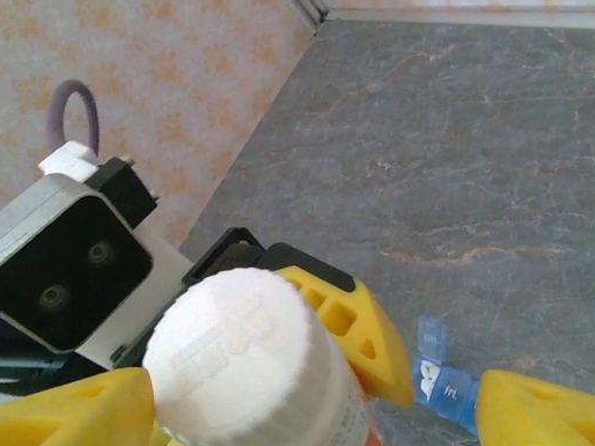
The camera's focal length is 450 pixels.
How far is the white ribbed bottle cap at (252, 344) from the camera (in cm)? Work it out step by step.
Actual size ~ 3.9 cm
Endpoints: (191, 445), (290, 283)
Apparent size = sqrt((290 - 191)**2 + (445 - 283)**2) = 190 px
Distance = focal length * actual size / apparent size = 450 * 3.9 / 190 = 9.2 cm
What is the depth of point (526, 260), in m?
0.415
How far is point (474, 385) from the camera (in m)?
0.377
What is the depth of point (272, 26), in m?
0.808
